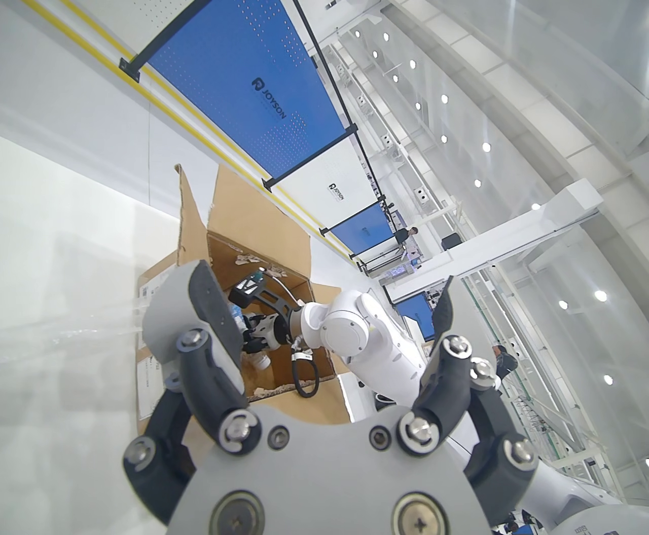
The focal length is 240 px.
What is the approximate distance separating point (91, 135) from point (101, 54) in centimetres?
70.0

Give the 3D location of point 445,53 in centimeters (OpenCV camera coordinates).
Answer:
(254.5, -473.4, 501.8)

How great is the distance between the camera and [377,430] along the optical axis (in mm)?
61

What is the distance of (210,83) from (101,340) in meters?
2.175

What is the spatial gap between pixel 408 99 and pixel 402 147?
1.407 m

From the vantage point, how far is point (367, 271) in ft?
18.664

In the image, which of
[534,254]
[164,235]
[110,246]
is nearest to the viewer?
[110,246]

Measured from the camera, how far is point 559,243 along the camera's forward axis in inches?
203.33

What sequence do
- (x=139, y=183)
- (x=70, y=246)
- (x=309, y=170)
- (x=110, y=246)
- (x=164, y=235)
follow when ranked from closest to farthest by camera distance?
(x=70, y=246) < (x=110, y=246) < (x=164, y=235) < (x=139, y=183) < (x=309, y=170)

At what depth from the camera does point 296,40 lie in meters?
1.661

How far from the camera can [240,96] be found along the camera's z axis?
1.903m

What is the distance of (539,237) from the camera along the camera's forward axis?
469.3cm

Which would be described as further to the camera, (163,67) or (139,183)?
(163,67)

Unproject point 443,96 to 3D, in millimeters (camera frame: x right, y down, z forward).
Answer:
(2620, -3989, 5413)

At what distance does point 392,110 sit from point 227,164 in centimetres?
559.6

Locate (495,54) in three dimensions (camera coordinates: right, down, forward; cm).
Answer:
(334.9, -434.9, 451.2)

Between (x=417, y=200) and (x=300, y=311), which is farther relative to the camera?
(x=417, y=200)

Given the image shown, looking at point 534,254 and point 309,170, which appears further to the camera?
point 534,254

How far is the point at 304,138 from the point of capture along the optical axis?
2426mm

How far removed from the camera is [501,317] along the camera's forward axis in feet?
19.382

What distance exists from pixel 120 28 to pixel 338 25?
540.8cm

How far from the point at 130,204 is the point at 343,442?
55.1cm

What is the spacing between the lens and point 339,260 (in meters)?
4.307
